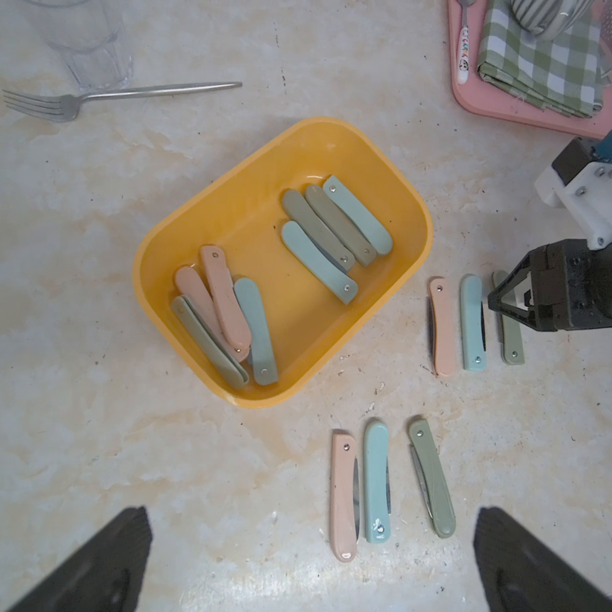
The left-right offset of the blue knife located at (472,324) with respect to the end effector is 182 mm right.
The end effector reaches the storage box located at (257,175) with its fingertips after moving 38 mm left, 55 mm up and 277 mm forward.
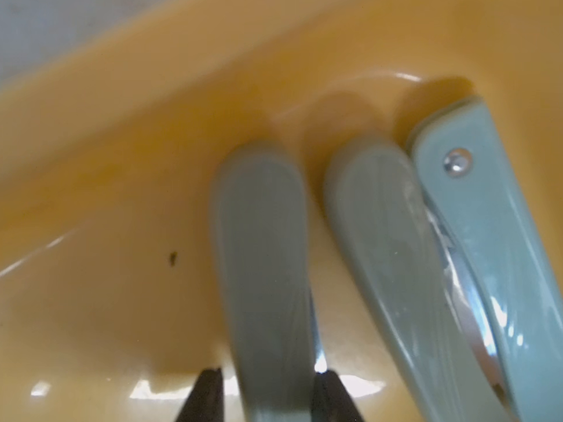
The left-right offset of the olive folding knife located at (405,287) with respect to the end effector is 37 mm right.
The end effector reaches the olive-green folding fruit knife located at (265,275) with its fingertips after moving 2 mm right, 31 mm up and 1 mm back.
